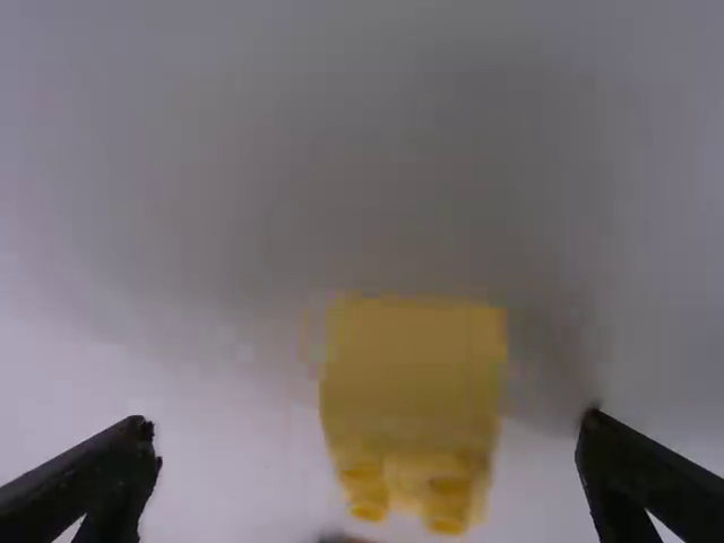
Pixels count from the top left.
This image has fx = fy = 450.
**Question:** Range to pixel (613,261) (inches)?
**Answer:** 2.7 inches

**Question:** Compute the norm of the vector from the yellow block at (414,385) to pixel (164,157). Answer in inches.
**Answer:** 2.3 inches

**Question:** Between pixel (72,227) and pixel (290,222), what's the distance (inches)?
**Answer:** 1.9 inches

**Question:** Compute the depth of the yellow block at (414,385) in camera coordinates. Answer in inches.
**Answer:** 3.1 inches

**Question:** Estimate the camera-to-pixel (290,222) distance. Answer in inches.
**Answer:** 3.0 inches

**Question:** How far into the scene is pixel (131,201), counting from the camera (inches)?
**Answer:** 3.2 inches

